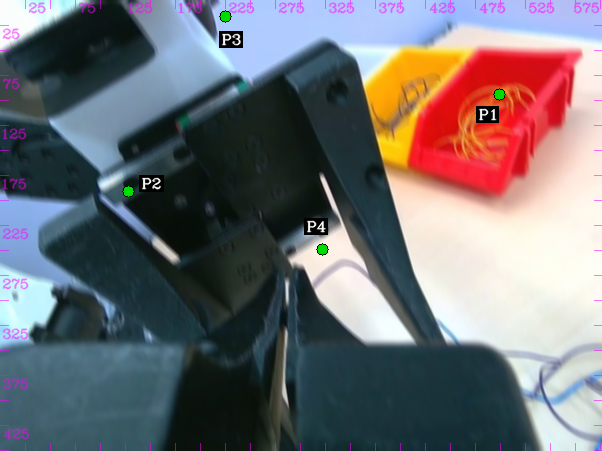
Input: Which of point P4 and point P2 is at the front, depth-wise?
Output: point P2
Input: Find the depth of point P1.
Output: about 47.8 cm
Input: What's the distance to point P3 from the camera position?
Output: about 54.9 cm
